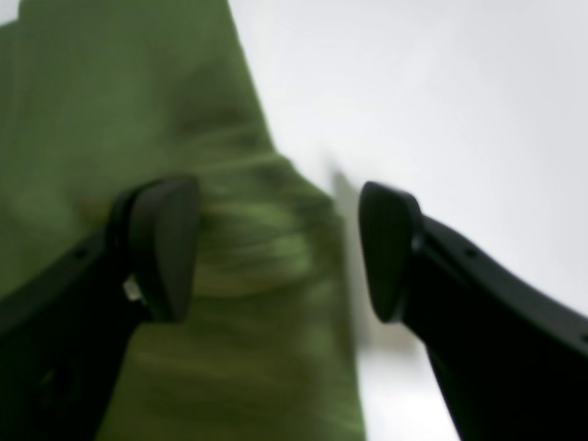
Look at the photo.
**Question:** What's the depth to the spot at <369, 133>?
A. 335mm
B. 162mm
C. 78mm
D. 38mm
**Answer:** B. 162mm

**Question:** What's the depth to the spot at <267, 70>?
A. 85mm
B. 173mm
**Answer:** B. 173mm

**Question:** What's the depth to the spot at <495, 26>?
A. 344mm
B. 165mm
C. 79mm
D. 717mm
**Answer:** B. 165mm

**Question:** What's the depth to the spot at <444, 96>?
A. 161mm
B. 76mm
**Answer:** A. 161mm

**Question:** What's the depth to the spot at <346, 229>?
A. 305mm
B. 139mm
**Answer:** B. 139mm

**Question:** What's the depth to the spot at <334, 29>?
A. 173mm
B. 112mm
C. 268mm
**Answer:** A. 173mm

